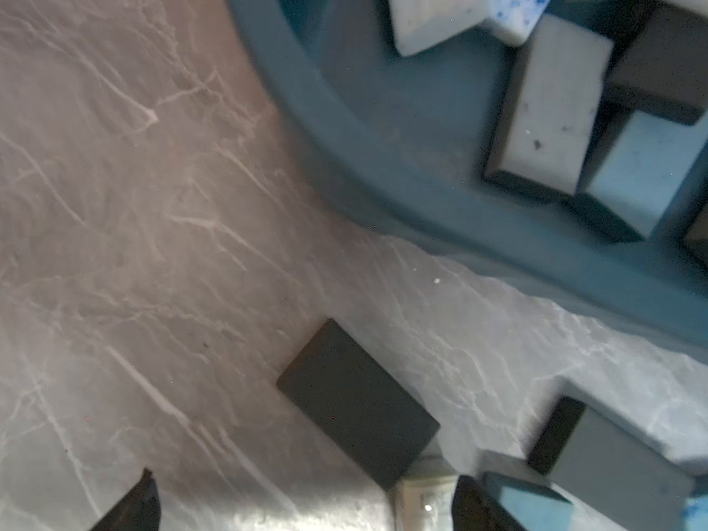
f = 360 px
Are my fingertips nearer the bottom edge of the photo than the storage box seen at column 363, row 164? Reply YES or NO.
YES
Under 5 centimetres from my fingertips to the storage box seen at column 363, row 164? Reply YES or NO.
NO
